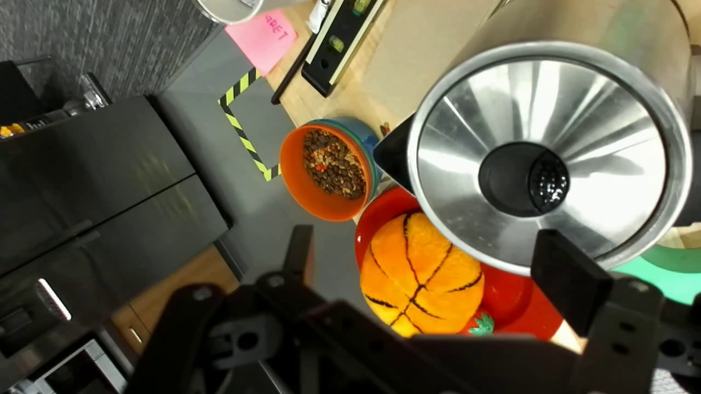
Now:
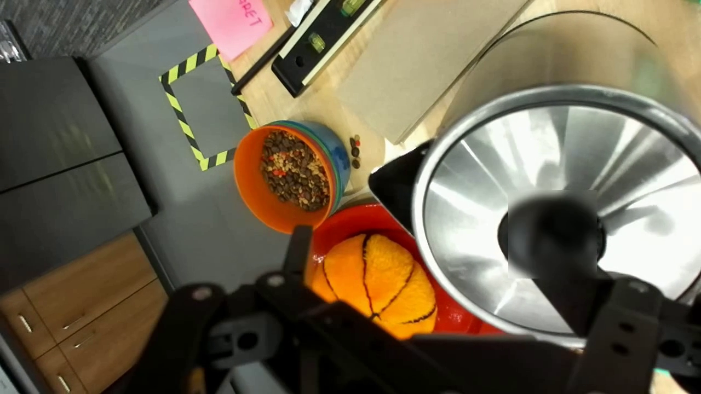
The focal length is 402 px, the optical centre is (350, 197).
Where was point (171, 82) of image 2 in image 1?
[229, 103]
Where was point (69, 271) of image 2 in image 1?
[165, 286]
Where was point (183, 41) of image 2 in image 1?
[233, 64]
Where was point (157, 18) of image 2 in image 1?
[209, 47]
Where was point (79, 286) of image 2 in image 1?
hidden
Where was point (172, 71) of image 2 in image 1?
[229, 93]
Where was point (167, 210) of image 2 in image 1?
[241, 222]
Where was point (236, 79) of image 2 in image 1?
[274, 89]
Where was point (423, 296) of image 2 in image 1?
[466, 264]
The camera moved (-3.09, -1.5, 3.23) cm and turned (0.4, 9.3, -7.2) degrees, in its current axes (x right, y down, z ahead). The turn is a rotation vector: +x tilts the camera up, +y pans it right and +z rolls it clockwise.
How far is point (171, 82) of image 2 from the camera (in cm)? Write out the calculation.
In image 1: (229, 103)
Lens distortion: small
Corrected for the turn = (229, 103) rotated by (-0.4, -9.3, 7.2) degrees = (168, 81)
Shift in x = 168 − 171 = -3 px, too small to triangulate
Depth by eye ≈ 185.9 cm
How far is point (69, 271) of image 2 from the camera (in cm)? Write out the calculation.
In image 1: (165, 286)
Lens distortion: small
Corrected for the turn = (165, 286) rotated by (-0.4, -9.3, 7.2) degrees = (67, 267)
Shift in y = 267 − 271 = -4 px, too small to triangulate
Depth by eye ≈ 193.8 cm
